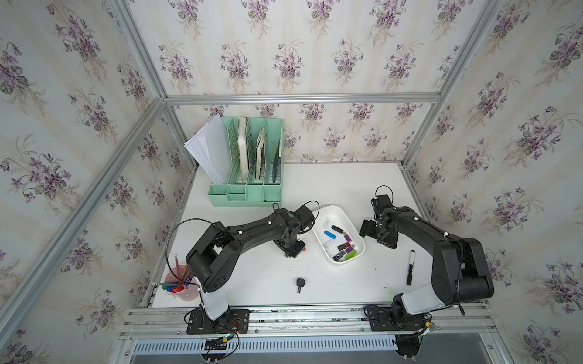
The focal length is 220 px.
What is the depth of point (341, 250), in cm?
90.5
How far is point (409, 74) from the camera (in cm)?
92.4
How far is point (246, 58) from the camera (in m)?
0.870
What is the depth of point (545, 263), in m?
0.602
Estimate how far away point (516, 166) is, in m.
0.679
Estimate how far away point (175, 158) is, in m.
1.089
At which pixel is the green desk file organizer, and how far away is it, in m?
(256, 143), 1.008 m
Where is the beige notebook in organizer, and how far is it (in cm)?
(259, 158), 104.3 cm
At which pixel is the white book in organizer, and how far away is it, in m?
(242, 140), 0.941 m
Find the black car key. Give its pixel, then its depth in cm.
(300, 282), 79.5 cm
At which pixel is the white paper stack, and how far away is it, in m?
(209, 146), 0.965 m
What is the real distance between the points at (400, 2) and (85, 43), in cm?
97.5
